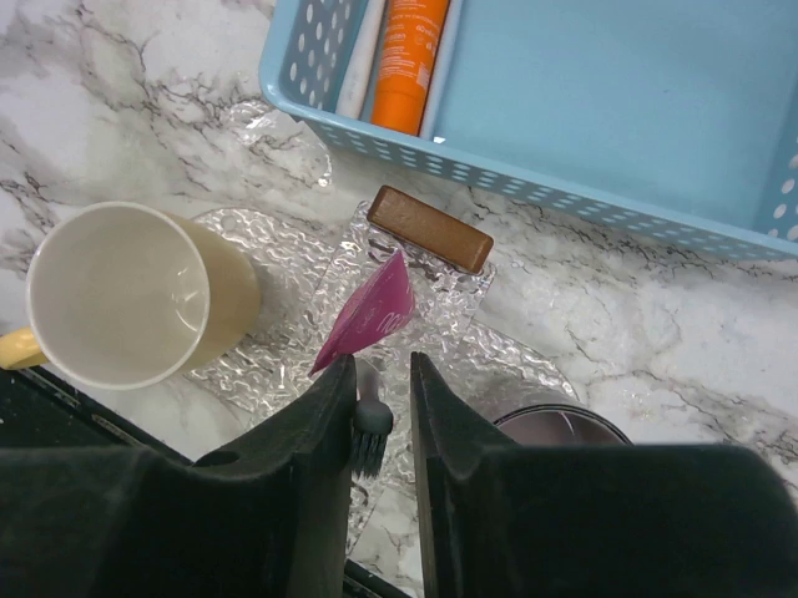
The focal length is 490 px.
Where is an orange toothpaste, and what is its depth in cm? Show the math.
Pixel: (414, 19)
Endpoints: (381, 56), (431, 68)
Apparent span = √((431 - 381)² + (68 - 56)²) = 51 px
Physical span ≈ 2.9 cm
Depth = focal length × physical span / apparent span = 490 × 2.9 / 51 = 27.9 cm
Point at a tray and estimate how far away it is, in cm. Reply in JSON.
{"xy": [641, 117], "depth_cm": 29.7}
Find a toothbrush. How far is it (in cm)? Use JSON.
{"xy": [355, 80], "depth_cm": 29.8}
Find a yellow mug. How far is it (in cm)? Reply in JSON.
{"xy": [142, 295], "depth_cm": 27.8}
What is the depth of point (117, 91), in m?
0.31
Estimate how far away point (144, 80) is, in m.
0.31
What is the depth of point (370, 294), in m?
0.15
